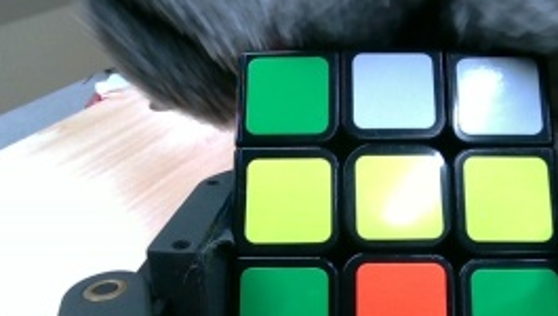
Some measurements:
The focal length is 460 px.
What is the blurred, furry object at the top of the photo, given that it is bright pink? The furry object is not bright pink but dark grey, and its exact identity is unclear.
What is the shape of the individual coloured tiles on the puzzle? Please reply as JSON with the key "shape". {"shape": "square"}
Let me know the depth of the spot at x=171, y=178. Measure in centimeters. 36.1 centimeters
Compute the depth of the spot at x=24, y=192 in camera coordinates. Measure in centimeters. 38.5 centimeters
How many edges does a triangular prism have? A triangular prism has nine edges.
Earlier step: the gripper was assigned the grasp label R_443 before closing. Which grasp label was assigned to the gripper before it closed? The gripper was assigned the grasp label R_443.
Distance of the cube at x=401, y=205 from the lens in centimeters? 8.2 centimeters
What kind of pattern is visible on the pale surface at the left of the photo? Wood grain
